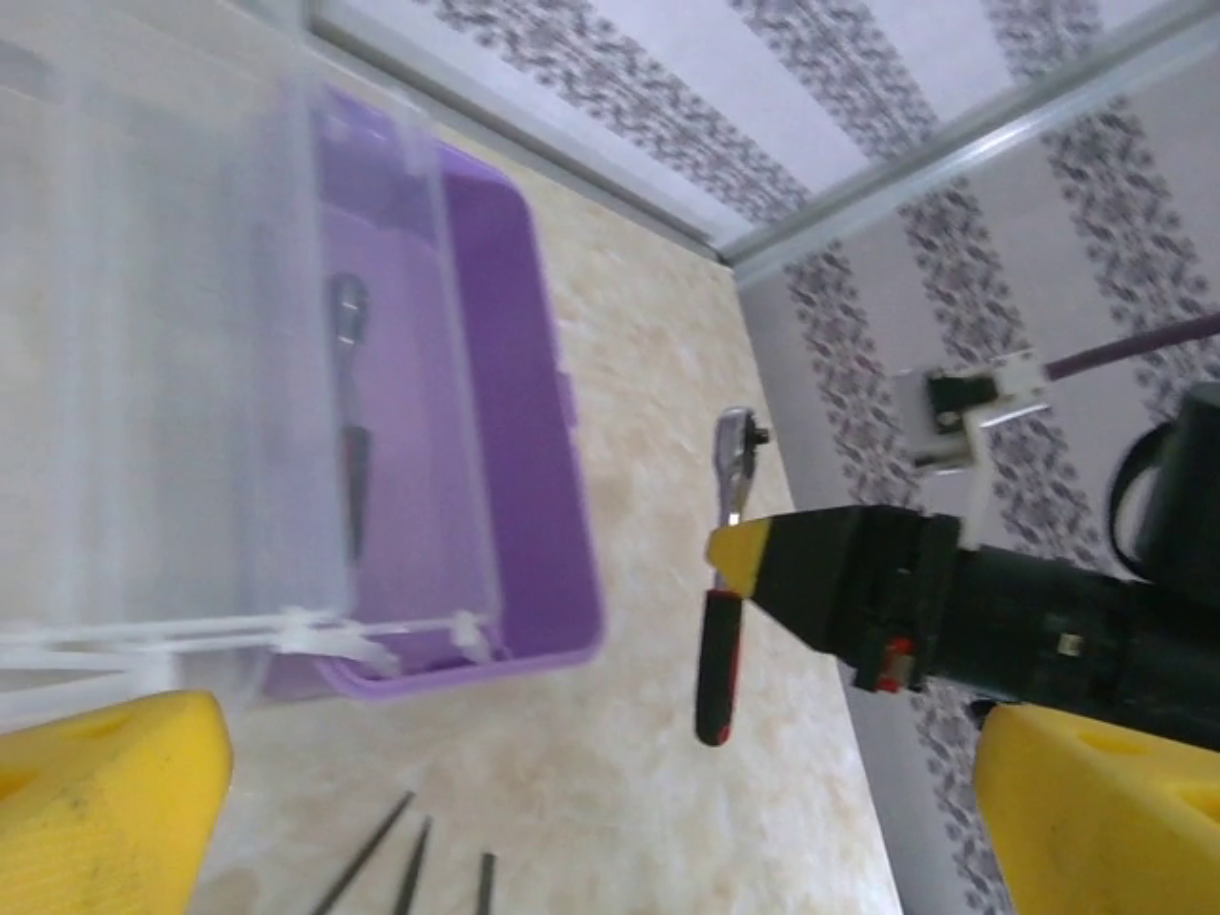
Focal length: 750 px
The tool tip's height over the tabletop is 24.0cm.
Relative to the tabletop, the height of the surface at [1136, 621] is 28.0cm.
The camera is 30.5cm above the tabletop.
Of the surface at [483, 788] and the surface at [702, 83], the surface at [483, 788] is lower.
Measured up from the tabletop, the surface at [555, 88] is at 4.1cm.
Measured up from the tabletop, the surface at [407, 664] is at 6.6cm.
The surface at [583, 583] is 6.6cm above the tabletop.
